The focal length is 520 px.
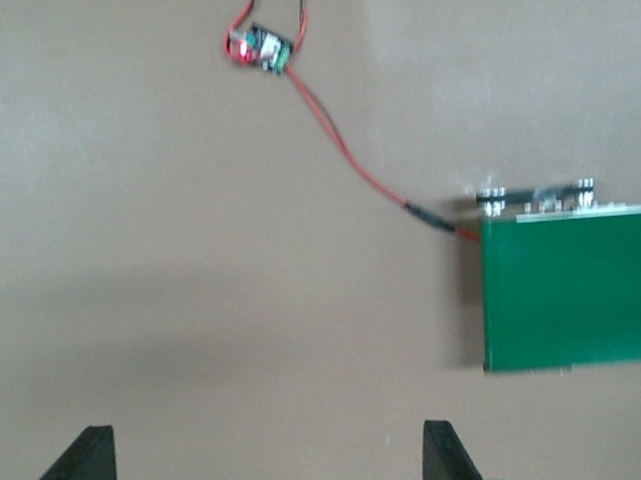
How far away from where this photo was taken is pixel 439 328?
57.9 cm

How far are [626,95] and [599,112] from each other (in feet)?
0.104

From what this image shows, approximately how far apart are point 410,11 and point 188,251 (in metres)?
0.343

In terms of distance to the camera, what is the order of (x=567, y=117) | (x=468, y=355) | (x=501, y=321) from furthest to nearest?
(x=468, y=355) > (x=567, y=117) > (x=501, y=321)

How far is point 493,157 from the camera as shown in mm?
553

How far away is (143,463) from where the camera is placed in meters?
0.603

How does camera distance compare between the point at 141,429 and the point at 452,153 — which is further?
the point at 141,429

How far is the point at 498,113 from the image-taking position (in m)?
0.547

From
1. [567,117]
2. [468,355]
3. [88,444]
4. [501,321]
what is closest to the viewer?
[88,444]

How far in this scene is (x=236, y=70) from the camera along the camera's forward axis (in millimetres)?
541

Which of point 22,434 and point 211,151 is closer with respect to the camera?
point 211,151

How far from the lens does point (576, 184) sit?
0.519 m

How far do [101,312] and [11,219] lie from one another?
14.2cm

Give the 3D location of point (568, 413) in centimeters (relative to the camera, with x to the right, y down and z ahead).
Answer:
(27.8, 19.5, 59.2)

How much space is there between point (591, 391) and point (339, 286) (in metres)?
0.306

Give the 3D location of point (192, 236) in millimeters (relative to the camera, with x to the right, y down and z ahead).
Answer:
(-140, -4, 566)

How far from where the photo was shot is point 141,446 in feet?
1.968

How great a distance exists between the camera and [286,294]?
57.4 centimetres

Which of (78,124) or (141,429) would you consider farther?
(141,429)

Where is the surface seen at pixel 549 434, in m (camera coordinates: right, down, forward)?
(0.259, 0.220, 0.596)

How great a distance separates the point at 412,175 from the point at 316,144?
0.349 feet

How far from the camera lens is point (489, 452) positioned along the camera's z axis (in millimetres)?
599

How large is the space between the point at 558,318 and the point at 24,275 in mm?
563
